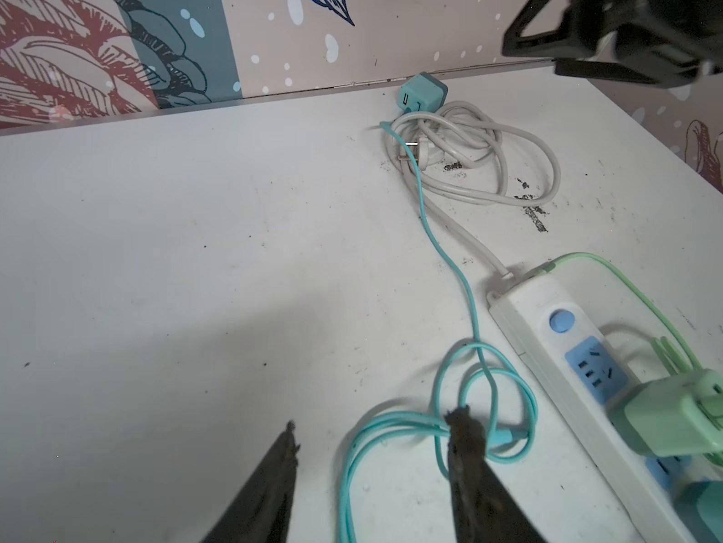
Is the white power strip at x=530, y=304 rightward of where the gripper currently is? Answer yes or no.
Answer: yes
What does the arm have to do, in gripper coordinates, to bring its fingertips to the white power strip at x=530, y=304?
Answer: The gripper should go 12.1 cm to the right, 3.6 cm down and 12.8 cm forward.
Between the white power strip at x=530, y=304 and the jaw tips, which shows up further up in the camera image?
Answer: In the camera image, the white power strip at x=530, y=304 appears further up.
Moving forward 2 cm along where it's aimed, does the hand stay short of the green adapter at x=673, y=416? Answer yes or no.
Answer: yes
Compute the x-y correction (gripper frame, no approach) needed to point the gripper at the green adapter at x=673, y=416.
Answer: The in-plane displacement from the gripper axis to the green adapter at x=673, y=416 amounts to 15.9 cm to the right and 4.9 cm down.
